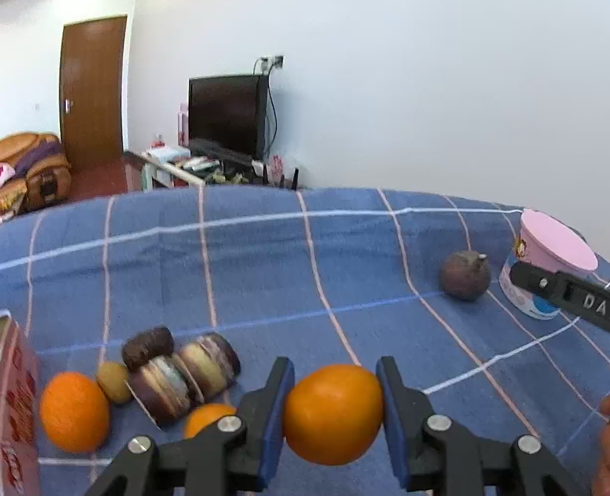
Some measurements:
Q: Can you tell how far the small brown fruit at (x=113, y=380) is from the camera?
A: 0.140 m
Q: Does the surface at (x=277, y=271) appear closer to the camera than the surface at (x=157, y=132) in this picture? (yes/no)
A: Yes
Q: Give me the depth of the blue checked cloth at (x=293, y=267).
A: 0.256 m
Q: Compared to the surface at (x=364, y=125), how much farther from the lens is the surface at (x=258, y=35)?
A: 0.237 m
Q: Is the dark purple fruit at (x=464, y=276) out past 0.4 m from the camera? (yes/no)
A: No
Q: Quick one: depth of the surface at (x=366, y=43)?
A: 1.027 m
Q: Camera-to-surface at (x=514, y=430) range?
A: 0.137 m
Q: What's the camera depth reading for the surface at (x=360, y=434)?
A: 0.081 m
